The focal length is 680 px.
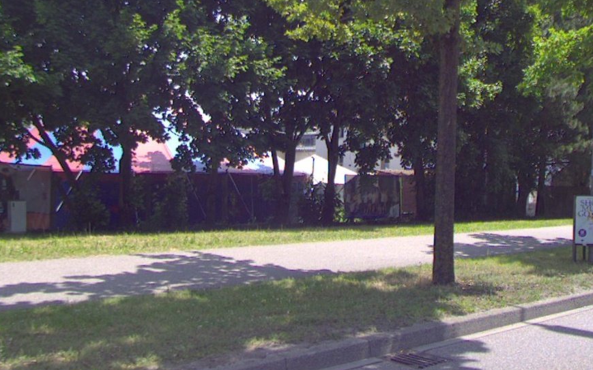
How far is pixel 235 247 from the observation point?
12.1m

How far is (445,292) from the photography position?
848cm

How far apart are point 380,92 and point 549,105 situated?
500 inches

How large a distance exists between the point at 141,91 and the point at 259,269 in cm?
742

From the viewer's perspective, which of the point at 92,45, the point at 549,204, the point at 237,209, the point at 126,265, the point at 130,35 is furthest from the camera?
the point at 549,204

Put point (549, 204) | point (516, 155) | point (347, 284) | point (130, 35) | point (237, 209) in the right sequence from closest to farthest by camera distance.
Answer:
point (347, 284), point (130, 35), point (237, 209), point (516, 155), point (549, 204)

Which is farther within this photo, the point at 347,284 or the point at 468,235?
the point at 468,235

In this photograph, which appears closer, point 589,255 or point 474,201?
point 589,255

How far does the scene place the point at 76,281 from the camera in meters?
8.36

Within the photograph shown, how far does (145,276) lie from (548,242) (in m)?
10.1

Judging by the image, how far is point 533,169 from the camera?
105 ft

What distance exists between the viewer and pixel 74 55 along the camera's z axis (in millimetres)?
16149

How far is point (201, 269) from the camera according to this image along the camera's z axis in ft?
31.6

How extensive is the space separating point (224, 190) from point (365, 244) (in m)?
15.7

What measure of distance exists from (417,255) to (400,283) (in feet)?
10.1

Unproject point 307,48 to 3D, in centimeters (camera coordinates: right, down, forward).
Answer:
(30, -362, 1860)

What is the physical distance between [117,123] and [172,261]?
7.03 m

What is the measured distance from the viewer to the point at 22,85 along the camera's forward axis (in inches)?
593

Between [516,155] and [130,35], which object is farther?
[516,155]

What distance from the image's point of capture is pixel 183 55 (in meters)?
15.7

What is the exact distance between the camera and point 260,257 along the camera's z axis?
36.3ft

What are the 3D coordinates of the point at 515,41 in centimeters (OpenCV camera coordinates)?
(846, -533, 2637)

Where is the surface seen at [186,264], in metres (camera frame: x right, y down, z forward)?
(-1.63, 1.13, 10.00)
